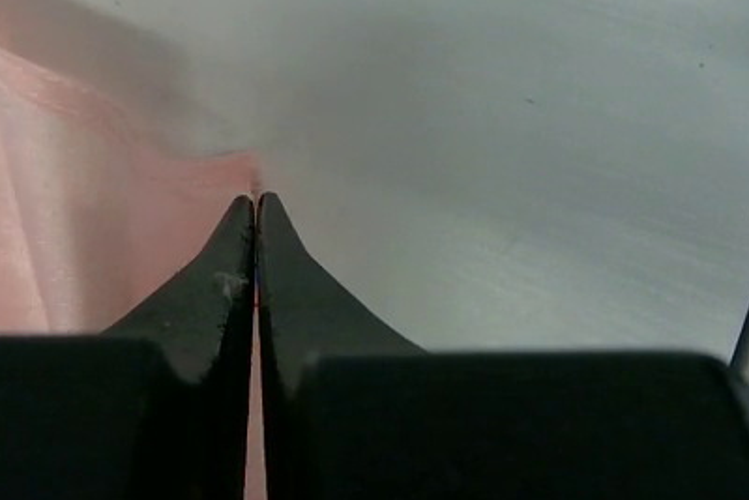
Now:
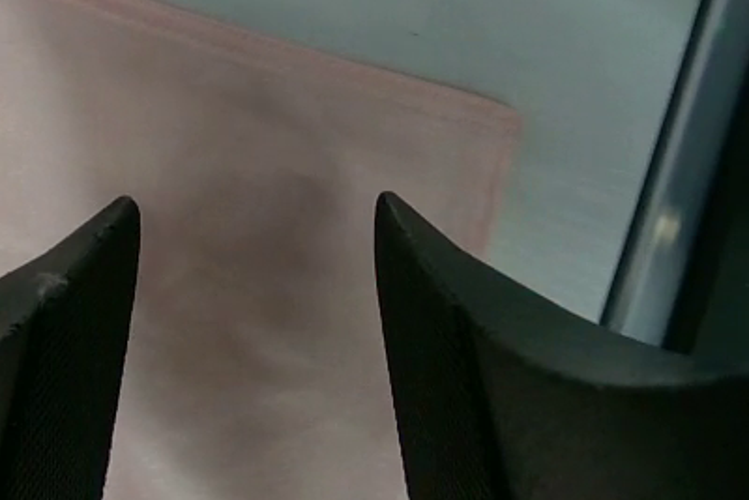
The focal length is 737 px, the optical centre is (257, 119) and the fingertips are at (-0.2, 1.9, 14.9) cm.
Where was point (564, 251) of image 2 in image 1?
[683, 324]
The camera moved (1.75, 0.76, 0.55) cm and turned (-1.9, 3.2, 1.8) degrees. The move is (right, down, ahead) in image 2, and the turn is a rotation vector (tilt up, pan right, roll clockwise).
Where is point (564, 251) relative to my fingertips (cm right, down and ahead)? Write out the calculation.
In image 1: (683, 324)
Lens distortion: small
Without the rotation = (683, 324) rotated by (1.9, -3.2, -1.8) degrees = (632, 280)
Shift in x = 632 - 564 = 68 px
Pixels from centre = 632 - 257 = 375 px
Depth = (focal length × move right - pixels from centre × move ahead) / shift = (737 × 1.75 - 375 × 0.55) / 68 = (1289.75 - 206.25) / 68 = 1083.5 / 68 = 15.9 cm
Right of the camera = (x - centre x) × depth / focal length = (564 - 257) × 15.9 / 737 = 6.6 cm
Down from the camera = (y - centre y) × depth / focal length = (251 - 119) × 15.9 / 737 = 2.8 cm
Offset = (right, down, depth) - fingertips = (6.6, 2.8, 15.9) - (-0.2, 1.9, 14.9) = (6.8, 0.9, 1.0) cm
Between the fingers? no
